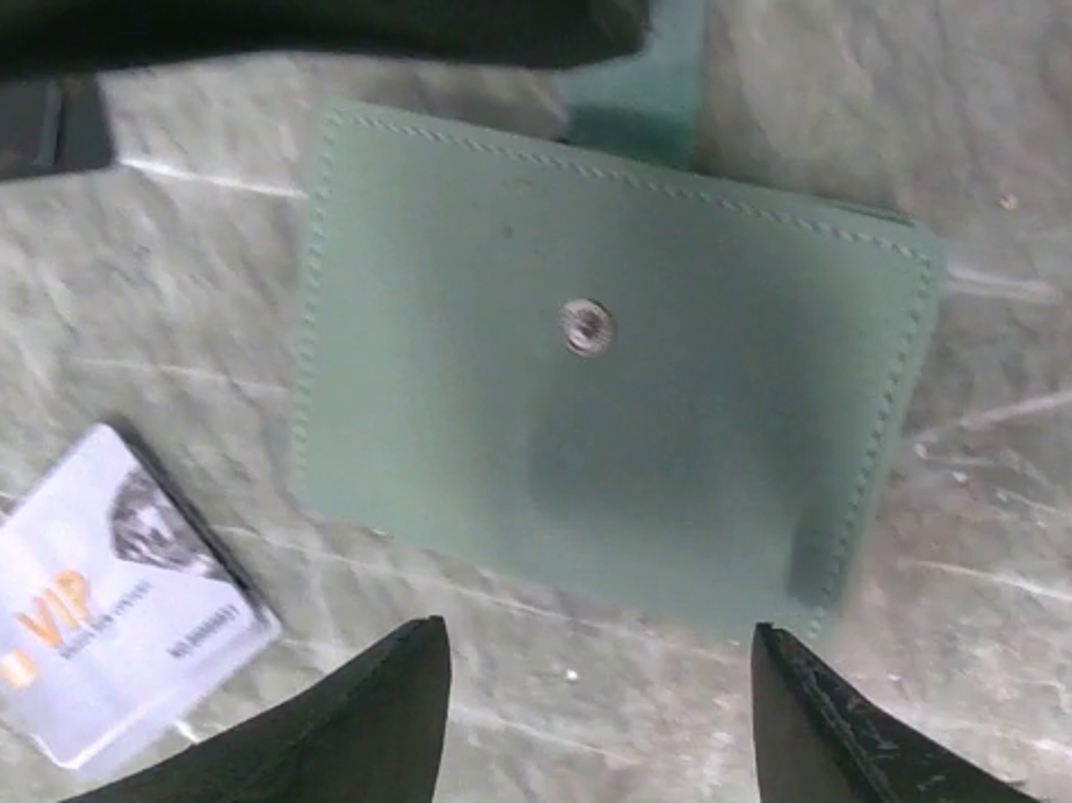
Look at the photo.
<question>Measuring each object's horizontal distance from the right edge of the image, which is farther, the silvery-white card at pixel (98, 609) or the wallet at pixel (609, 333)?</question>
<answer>the silvery-white card</answer>
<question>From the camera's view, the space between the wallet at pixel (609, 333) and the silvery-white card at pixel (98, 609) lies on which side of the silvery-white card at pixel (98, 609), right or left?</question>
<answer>right</answer>
